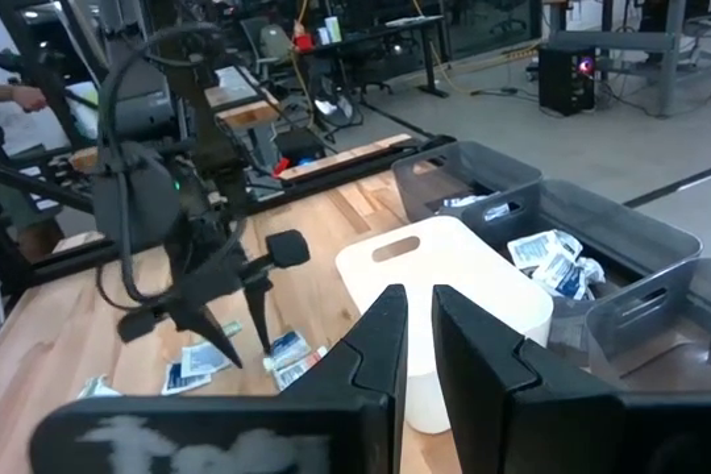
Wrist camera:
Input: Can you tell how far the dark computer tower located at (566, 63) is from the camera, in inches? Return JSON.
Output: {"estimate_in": 119}
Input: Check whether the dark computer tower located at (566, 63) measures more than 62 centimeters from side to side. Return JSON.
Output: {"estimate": false}
